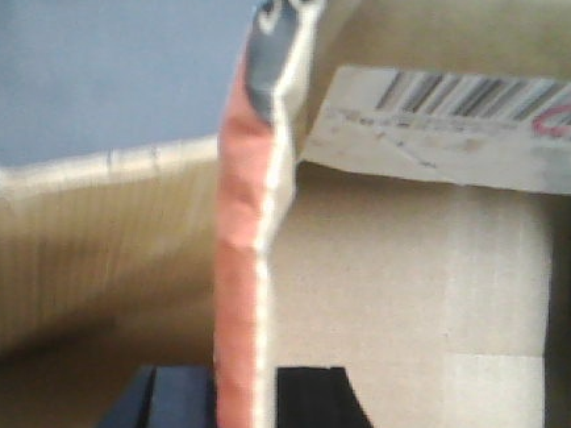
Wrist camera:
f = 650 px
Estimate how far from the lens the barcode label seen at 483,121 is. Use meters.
Close to 0.160 m.
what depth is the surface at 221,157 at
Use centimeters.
Approximately 10.3 cm.
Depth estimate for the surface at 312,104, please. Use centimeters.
Close to 14.6 cm.
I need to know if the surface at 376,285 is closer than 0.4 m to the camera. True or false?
True.
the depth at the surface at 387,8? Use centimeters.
About 11.3 cm from the camera.
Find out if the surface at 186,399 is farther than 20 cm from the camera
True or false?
False.
